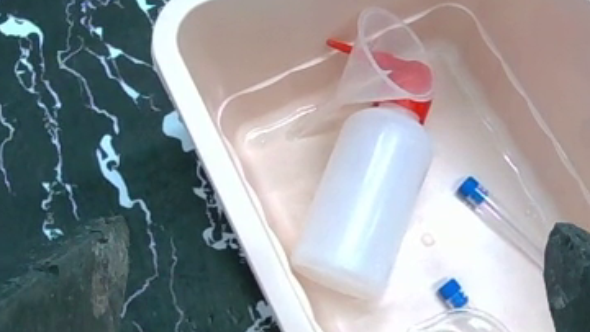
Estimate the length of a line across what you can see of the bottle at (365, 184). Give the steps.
Real size: about 16.8 cm
Edges: (346, 293), (395, 18)
Apparent size = sqrt((395 - 346)^2 + (293 - 18)^2) = 279 px
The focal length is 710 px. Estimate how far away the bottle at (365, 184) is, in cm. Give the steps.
Distance = focal length * real size / apparent size = 710 * 16.8 / 279 = 42.8 cm
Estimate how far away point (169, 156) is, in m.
0.462
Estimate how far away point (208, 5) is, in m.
0.339
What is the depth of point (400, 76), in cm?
43.7
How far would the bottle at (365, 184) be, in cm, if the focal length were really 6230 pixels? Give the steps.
Distance = focal length * real size / apparent size = 6230 * 16.8 / 279 = 375.1 cm
